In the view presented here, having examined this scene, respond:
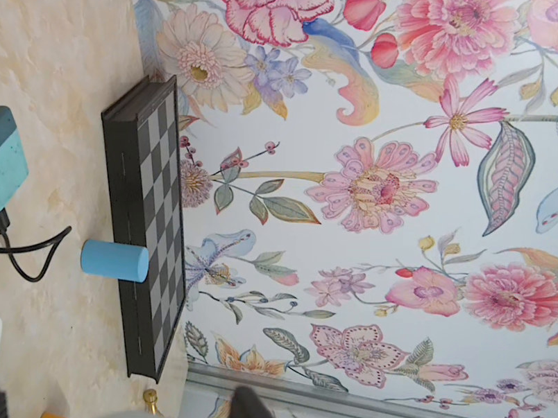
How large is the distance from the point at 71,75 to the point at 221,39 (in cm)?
24.0

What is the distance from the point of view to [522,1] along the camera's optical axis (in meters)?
0.532

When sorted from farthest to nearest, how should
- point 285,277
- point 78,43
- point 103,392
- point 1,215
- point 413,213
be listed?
point 285,277 → point 413,213 → point 103,392 → point 78,43 → point 1,215

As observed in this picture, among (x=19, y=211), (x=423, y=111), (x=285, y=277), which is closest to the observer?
(x=19, y=211)

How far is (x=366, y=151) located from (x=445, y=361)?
0.422m

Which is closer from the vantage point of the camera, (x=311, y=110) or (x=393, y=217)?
(x=311, y=110)

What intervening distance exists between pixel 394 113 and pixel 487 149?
0.110 m

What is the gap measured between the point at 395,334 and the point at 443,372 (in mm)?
112

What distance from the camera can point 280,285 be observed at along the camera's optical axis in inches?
32.93

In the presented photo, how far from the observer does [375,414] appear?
1013 mm

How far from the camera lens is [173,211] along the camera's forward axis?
0.598m

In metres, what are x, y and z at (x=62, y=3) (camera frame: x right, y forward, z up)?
(-0.167, 0.329, 0.154)

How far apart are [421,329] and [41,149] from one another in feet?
2.315

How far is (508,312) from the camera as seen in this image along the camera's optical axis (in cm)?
82.8

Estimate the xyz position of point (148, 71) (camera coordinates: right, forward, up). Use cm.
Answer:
(-16.6, 58.1, 16.8)

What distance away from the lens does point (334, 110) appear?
616mm

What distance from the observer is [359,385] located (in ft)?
3.267

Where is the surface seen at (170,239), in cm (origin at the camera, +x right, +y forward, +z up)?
(-13.6, 58.7, -3.7)

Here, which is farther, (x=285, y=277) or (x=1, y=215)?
(x=285, y=277)

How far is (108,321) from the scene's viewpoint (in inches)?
19.25

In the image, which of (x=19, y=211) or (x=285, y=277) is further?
(x=285, y=277)

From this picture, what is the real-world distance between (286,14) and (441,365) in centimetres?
63.2

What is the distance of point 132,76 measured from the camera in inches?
20.02
